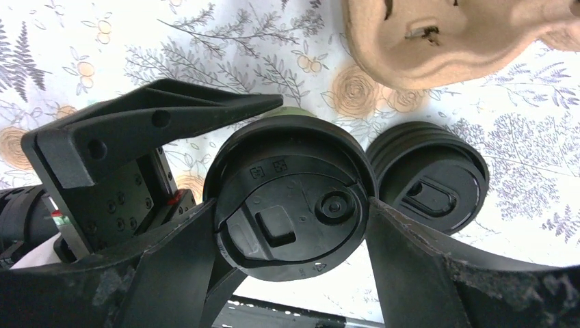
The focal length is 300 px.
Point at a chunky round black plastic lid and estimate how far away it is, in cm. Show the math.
Position in the image: (429, 167)
Edge pixels: (374, 141), (481, 205)
Span in the image = √((481 − 374)² + (205 − 141)²) = 125 px
True span ≈ 9.1 cm
Depth = focal length × true span / span in the image = 300 × 9.1 / 125 = 21.8 cm
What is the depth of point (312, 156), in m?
0.123
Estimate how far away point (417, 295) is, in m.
0.085
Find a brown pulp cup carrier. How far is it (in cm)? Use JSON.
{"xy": [427, 44], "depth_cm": 18.2}
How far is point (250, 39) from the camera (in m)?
0.222
